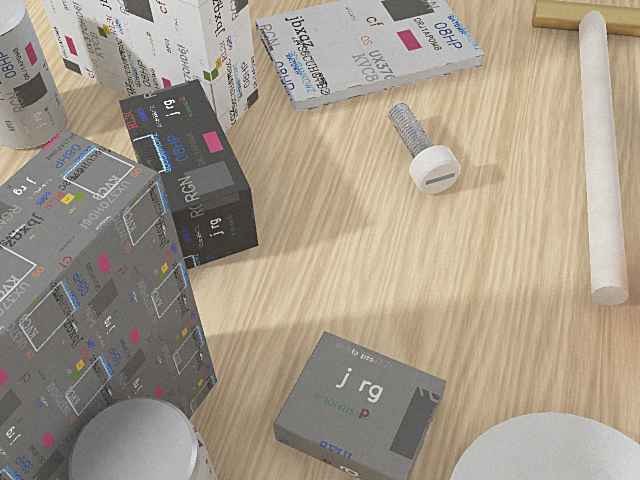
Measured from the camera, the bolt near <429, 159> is 0.593 m away.
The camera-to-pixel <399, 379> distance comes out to 0.489 m.
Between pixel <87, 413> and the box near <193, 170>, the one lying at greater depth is the box near <193, 170>.
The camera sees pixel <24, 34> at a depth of 0.586 m.
